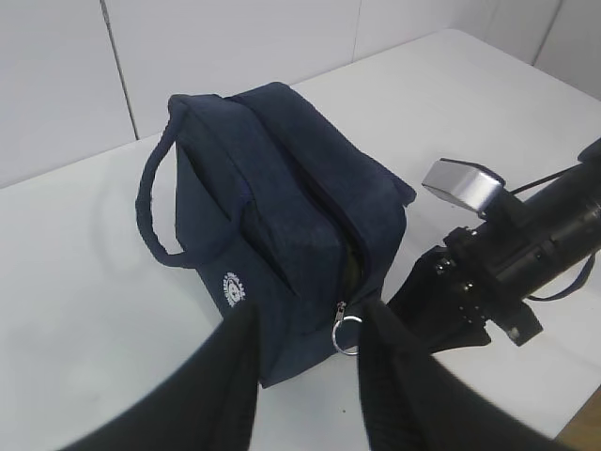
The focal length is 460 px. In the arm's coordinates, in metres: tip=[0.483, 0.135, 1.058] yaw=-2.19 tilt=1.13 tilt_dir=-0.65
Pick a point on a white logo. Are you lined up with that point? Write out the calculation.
White logo: at (235, 293)
Spot straight below the gripper: below the picture
Offset right in the picture ≈ -0.040 m
Offset up in the picture ≈ 0.144 m
Picture right, in the arm's axes = (cos(yaw), sin(yaw)) = (cos(-2.19), sin(-2.19)) = (-0.580, -0.814)
Picture up, in the arm's axes = (-sin(yaw), cos(yaw)) = (0.814, -0.580)
Move = offset right · picture right + offset up · picture up = -0.040 · (-0.580, -0.814) + 0.144 · (0.814, -0.580) = (0.140, -0.051) m
Target = tip + move = (0.483, 0.135) + (0.140, -0.051) = (0.623, 0.084) m
Length of the move = √(0.140² + (-0.051)²) = 0.149 m
Lined up (within 0.02 m)? 0.149 ≥ 0.02, so no
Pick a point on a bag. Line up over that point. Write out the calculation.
Bag: at (291, 223)
Spot straight below the gripper: below the picture
Offset right in the picture ≈ -0.001 m
Offset up in the picture ≈ 0.144 m
Picture right, in the arm's axes = (cos(yaw), sin(yaw)) = (cos(-2.19), sin(-2.19)) = (-0.580, -0.814)
Picture up, in the arm's axes = (-sin(yaw), cos(yaw)) = (0.814, -0.580)
Move = offset right · picture right + offset up · picture up = -0.001 · (-0.580, -0.814) + 0.144 · (0.814, -0.580) = (0.118, -0.083) m
Target = tip + move = (0.483, 0.135) + (0.118, -0.083) = (0.601, 0.052) m
Length of the move = √(0.118² + (-0.083)²) = 0.144 m
Lined up already (within 0.02 m)? 0.144 ≥ 0.02, so no
